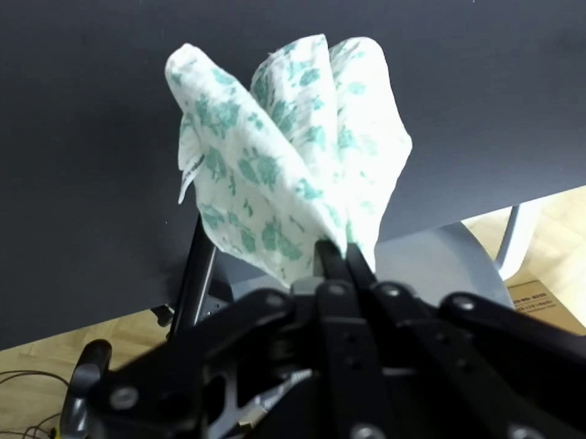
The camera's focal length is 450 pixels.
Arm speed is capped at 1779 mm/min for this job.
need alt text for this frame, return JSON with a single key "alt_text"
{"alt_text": "Wrist camera view of a black gripper at a white cloth with green floral print, over a dark table"}
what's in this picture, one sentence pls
A black robot gripper is at a white cloth with a green floral pattern on a dark tabletop, with a grey chair and wood floor visible beyond the table edge.
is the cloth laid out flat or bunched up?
It's bunched up, with loose folds.
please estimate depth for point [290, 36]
About 41.8 centimeters.
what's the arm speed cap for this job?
The arm speed cap is 1779 mm/min.
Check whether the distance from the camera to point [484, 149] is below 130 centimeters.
Yes.
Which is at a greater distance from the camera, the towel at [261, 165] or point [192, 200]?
Point [192, 200].
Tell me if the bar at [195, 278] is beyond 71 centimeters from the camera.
No.
